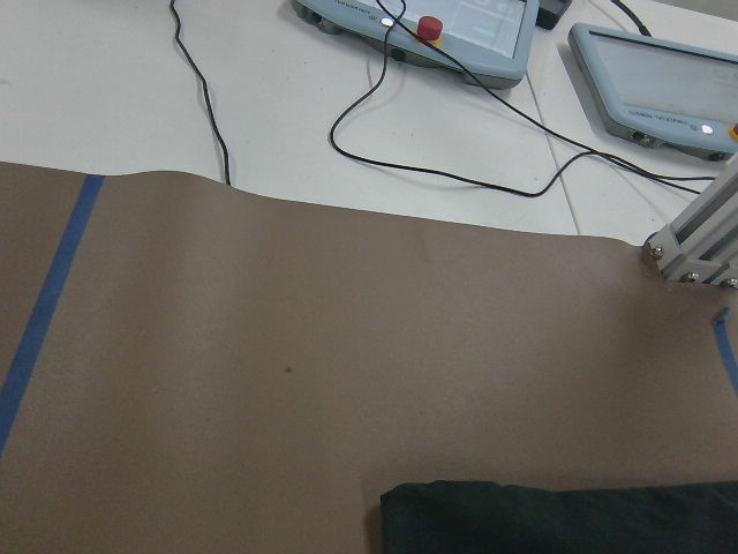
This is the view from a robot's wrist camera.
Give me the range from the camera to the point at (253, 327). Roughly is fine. roughly 28 cm
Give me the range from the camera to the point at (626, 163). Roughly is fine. roughly 62 cm
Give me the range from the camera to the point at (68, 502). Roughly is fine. roughly 22 cm
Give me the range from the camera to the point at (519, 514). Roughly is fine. roughly 25 cm
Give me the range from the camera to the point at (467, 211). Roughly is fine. roughly 52 cm
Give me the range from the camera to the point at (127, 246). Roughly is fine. roughly 29 cm
